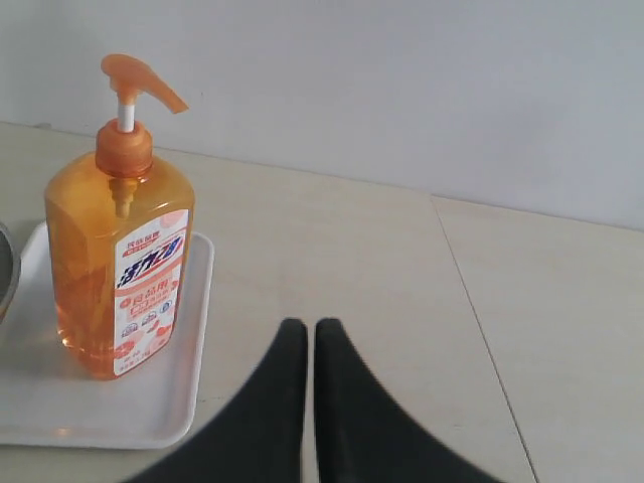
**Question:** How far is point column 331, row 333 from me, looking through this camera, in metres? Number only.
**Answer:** 0.107

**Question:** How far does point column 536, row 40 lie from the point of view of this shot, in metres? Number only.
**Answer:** 0.651

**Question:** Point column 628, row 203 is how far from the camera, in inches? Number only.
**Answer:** 33.8

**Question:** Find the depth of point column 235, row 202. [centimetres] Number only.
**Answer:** 69.7

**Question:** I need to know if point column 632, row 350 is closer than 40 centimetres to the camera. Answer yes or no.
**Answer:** No

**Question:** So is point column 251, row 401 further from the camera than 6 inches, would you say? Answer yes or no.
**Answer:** No

